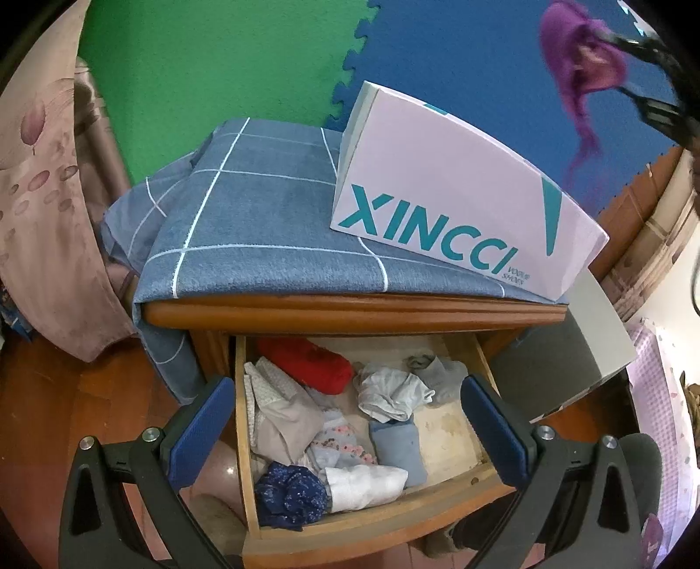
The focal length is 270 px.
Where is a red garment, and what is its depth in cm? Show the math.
Position in the image: (324, 370)
Opposite edges: (257, 339), (348, 382)
Size in the image = √((348 - 257)² + (382 - 339)²) = 101 px
True size ≈ 12.7 cm
Distance from the camera = focal length · true size / size in the image = 270 · 12.7 / 101 = 34.0 cm
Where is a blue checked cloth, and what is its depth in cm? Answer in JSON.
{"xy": [236, 216], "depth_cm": 18.1}
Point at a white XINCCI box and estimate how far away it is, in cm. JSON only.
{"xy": [424, 182], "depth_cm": 17.4}
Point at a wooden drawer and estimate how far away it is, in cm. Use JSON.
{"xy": [463, 481], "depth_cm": 26.4}
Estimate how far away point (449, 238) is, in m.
0.209
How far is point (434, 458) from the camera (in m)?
0.326
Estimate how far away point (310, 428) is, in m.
0.267
